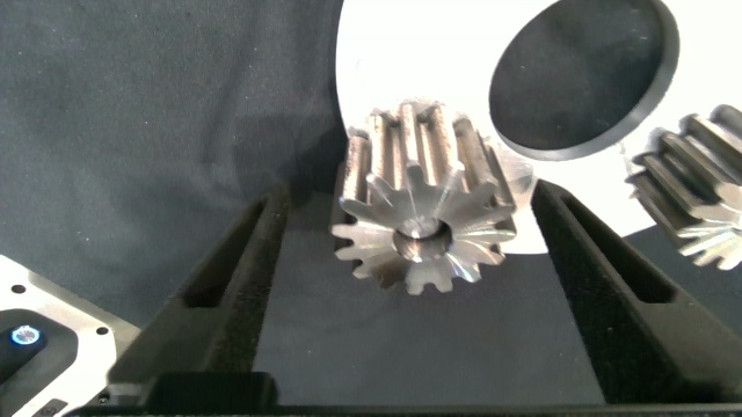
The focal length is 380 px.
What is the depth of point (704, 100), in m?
0.10
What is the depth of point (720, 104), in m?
0.10
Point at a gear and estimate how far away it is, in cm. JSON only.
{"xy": [426, 197], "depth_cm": 9.4}
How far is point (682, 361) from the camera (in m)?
0.07
